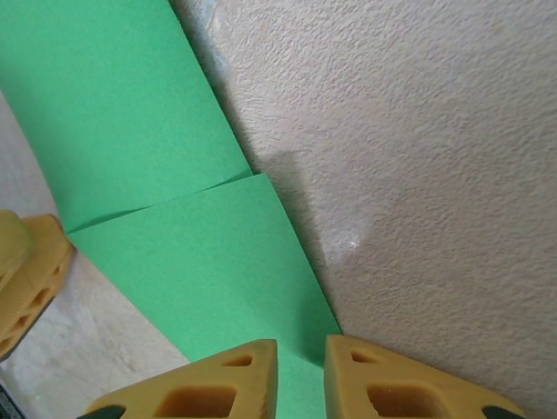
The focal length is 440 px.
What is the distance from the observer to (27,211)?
205 millimetres

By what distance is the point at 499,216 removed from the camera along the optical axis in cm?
6.1

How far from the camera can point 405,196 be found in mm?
70

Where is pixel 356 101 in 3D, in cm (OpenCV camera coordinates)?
(1.3, -1.8, 7.1)

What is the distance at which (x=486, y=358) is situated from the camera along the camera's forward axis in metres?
0.069

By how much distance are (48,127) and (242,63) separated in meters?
0.097

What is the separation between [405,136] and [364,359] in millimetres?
42

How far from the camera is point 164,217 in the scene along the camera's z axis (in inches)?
4.65

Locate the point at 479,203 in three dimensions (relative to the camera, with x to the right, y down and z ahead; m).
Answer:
(0.029, -0.001, 0.062)

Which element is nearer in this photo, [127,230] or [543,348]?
[543,348]

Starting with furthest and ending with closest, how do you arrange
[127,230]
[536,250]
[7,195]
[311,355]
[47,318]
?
[47,318] > [7,195] > [127,230] > [311,355] > [536,250]

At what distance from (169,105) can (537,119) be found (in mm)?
76

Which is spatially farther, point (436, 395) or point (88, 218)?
point (88, 218)

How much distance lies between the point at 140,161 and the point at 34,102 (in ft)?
0.203

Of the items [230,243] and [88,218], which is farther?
[88,218]

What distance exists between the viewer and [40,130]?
6.18 inches

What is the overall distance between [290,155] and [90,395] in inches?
8.06

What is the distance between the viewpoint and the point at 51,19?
4.82 inches

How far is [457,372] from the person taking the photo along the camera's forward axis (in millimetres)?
74

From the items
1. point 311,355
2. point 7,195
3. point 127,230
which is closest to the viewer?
point 311,355

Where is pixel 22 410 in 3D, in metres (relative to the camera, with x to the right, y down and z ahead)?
(-0.217, 0.171, 0.385)

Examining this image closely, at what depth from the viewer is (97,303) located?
181 millimetres

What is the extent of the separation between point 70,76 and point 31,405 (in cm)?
31.9
